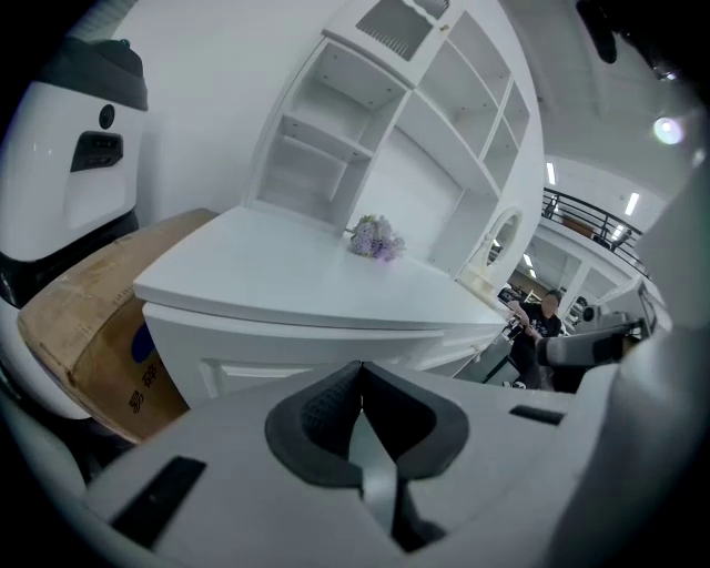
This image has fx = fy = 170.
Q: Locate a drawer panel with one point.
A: (x=256, y=361)
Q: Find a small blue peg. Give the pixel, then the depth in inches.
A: I can't tell, because I don't see any small blue peg.
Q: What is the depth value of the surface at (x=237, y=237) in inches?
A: 8.3 in
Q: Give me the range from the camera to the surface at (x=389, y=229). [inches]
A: 17.0 in
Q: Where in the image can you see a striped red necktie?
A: I don't see any striped red necktie in this image.
